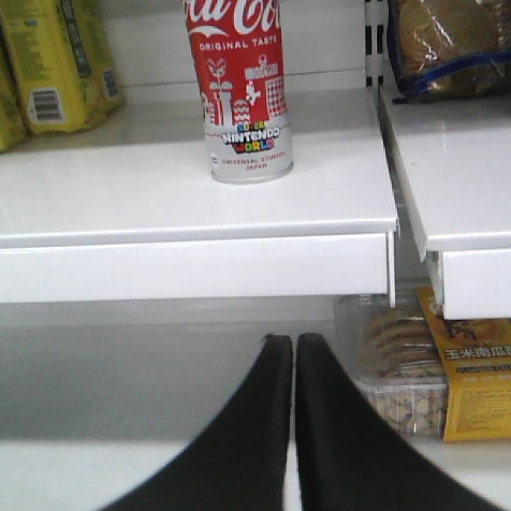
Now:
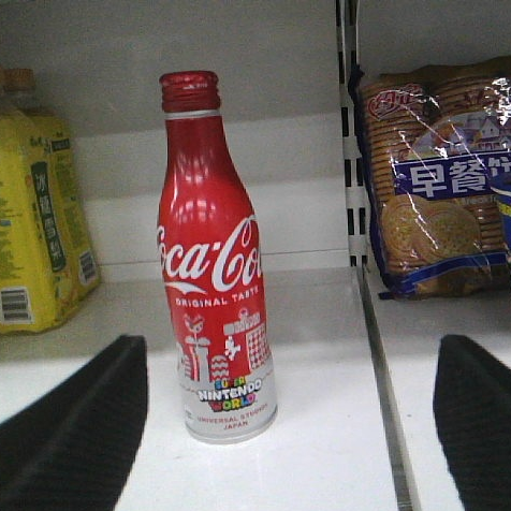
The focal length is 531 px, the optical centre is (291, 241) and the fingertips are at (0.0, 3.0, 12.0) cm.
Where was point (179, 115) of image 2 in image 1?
out of view
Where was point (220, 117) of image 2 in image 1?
out of view
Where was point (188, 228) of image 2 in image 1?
out of view
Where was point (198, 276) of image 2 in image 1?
[220, 17]
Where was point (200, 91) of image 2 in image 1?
out of view
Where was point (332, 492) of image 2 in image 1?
[338, 202]
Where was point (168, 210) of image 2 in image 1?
out of view
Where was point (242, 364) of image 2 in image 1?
[261, 110]
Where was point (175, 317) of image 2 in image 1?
[199, 64]
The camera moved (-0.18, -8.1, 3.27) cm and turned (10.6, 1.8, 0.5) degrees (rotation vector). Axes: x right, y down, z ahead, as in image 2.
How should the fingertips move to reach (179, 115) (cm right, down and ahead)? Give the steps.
Match in image 1: out of view, so can't triangulate
Estimated depth ≈ 24.5 cm
Right of the camera = (x − centre x) × depth / focal length = (179 − 291) × 24.5 / 531 = -5.2 cm
Down from the camera = (y − centre y) × depth / focal length = (115 − 241) × 24.5 / 531 = -5.8 cm
Offset = (right, down, depth) − fingertips = (-5.2, -5.8, 24.5) − (0.0, 3.0, 12.0) = (-5.2, -8.8, 12.5) cm
If I closed now, would that point be between the fingertips? no
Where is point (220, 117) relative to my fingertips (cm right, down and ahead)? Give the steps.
Match in image 1: out of view, so can't triangulate
Estimated depth ≈ 25.7 cm
Right of the camera = (x − centre x) × depth / focal length = (220 − 291) × 25.7 / 531 = -3.4 cm
Down from the camera = (y − centre y) × depth / focal length = (117 − 241) × 25.7 / 531 = -6.0 cm
Offset = (right, down, depth) − fingertips = (-3.4, -6.0, 25.7) − (0.0, 3.0, 12.0) = (-3.4, -9.0, 13.7) cm
If I closed now, would that point be between the fingertips? no
